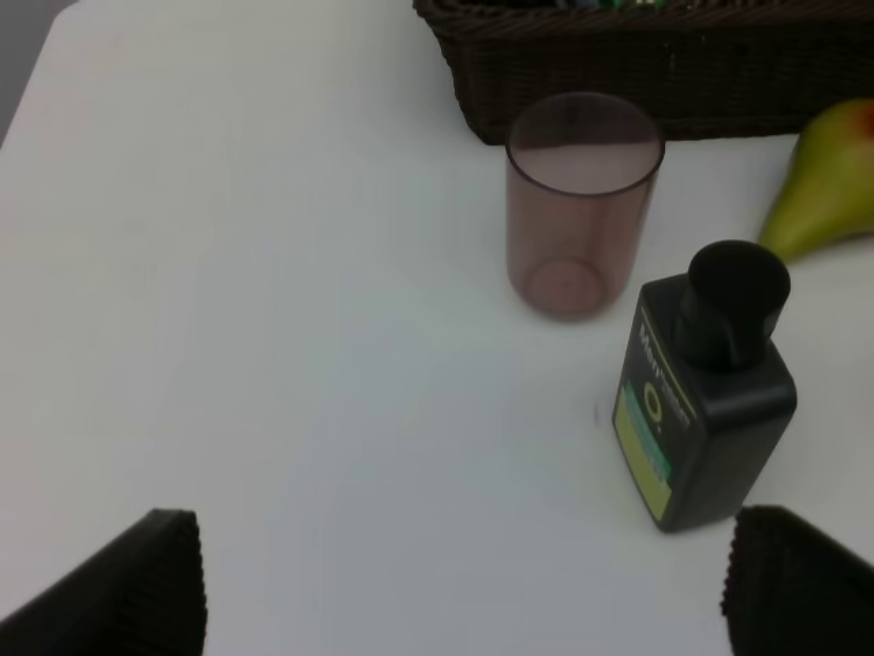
Q: In image coordinates, is the dark basket located at (656, 70) located right or left of the pear?
A: left
Q: What should the robot do to move the pear located at (826, 185) to where the pink cup located at (581, 205) is? Give the distances along the camera's left/right, up/down and forward/back. [millimeters] Positive means right and down and forward.
A: [-127, 19, -62]
Q: If the robot picked up the dark basket located at (656, 70) and carried it over to the pink cup, would it move up or down in the image?
A: down
Q: Is the pink cup narrow enough to be grasped by fingers that can open only to 30 millimeters? Yes or no?
A: No
